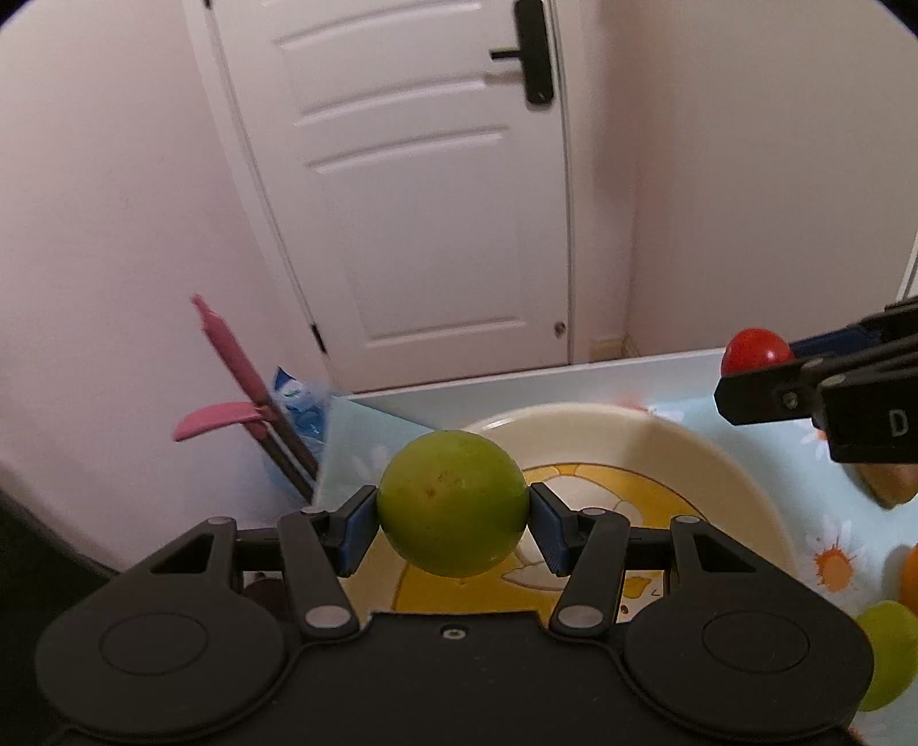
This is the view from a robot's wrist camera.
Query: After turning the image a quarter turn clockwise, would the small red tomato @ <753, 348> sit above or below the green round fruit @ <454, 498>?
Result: below
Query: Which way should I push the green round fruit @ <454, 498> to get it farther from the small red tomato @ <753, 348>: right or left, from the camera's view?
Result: left
